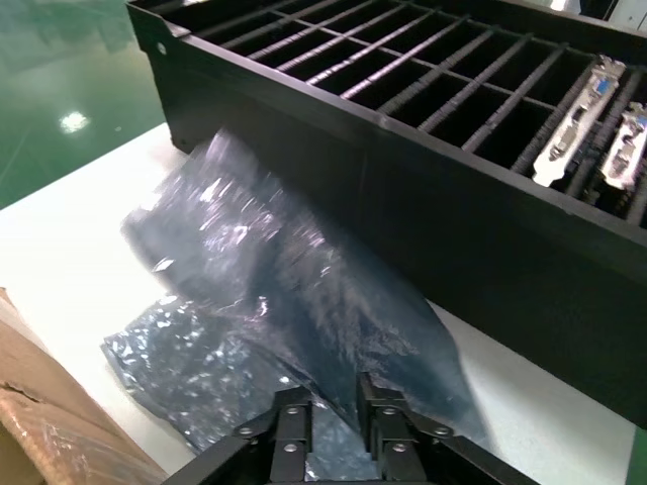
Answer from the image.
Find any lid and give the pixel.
can't see any lid
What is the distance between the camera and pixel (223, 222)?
40.4 centimetres
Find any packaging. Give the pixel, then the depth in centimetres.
(274, 274), 35.0 centimetres
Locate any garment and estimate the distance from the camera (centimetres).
no garment visible
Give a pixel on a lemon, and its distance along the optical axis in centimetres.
lemon not visible
